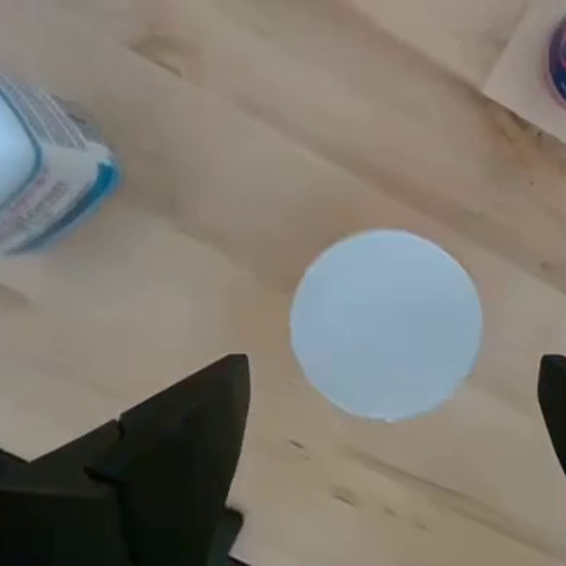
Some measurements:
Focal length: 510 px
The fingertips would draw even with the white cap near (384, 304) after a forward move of 0.007 m.
